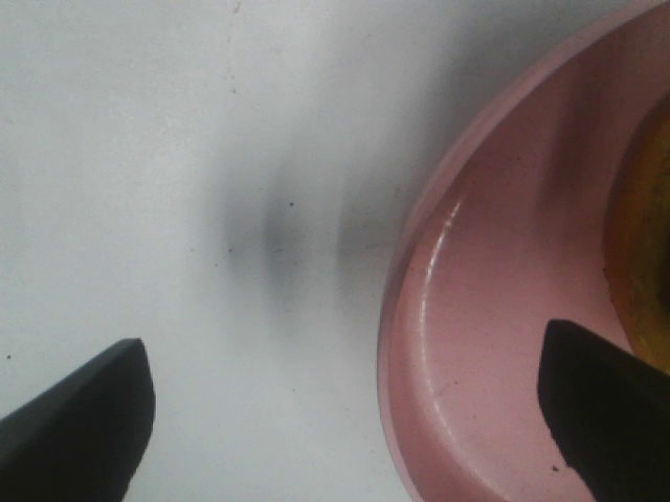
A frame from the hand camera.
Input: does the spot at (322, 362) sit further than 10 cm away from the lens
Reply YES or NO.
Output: YES
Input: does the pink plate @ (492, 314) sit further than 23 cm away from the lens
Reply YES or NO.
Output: NO
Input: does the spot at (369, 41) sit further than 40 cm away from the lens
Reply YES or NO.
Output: NO
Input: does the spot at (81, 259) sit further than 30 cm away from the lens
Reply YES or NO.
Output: NO
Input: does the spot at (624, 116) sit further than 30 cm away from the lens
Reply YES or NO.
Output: NO
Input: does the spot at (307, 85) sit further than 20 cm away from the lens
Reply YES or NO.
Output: NO
